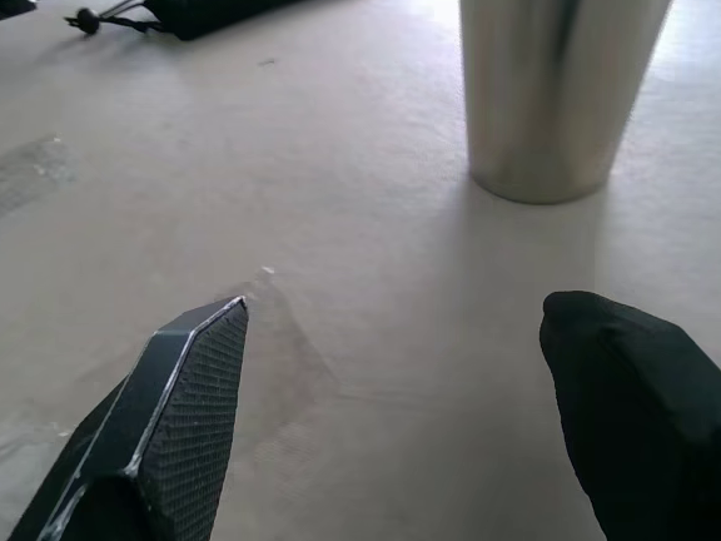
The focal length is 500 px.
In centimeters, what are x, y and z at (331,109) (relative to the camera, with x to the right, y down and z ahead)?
(-1.3, -7.2, 22.3)

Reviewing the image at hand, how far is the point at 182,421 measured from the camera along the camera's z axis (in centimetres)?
6.5

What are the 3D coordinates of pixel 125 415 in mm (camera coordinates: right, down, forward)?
(-29, 18, 61)

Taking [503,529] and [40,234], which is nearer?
[503,529]

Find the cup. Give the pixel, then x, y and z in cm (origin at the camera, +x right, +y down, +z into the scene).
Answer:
(555, 83), at (5.1, -4.9, 13.0)

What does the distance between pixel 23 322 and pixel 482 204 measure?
0.500ft

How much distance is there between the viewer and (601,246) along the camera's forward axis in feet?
0.457

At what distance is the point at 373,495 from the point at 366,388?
0.026m

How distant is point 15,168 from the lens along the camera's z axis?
229 millimetres

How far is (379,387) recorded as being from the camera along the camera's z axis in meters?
0.116

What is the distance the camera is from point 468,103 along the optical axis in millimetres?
156

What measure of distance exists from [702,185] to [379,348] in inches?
4.39

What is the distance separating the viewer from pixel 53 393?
0.130 m

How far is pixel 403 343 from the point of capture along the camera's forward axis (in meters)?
0.124

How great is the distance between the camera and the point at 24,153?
0.238 metres

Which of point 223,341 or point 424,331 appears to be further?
point 424,331

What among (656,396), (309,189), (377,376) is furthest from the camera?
(309,189)

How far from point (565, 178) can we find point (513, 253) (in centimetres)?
3.2
